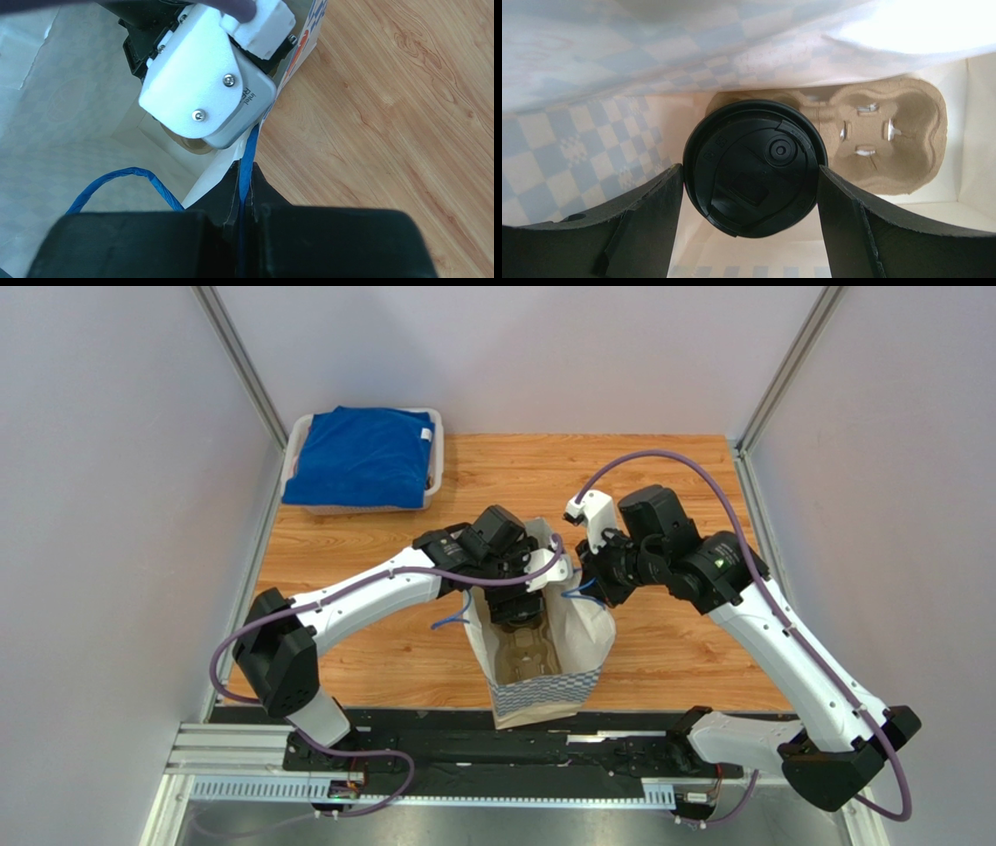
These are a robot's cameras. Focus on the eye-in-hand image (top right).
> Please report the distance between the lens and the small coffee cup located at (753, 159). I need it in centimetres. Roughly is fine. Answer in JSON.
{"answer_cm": 14}
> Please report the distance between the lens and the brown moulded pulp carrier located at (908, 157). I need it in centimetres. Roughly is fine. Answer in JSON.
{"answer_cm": 25}
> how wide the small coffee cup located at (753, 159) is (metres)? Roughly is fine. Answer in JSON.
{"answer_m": 0.08}
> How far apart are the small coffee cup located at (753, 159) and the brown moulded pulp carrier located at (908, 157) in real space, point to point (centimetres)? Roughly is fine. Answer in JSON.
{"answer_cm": 19}
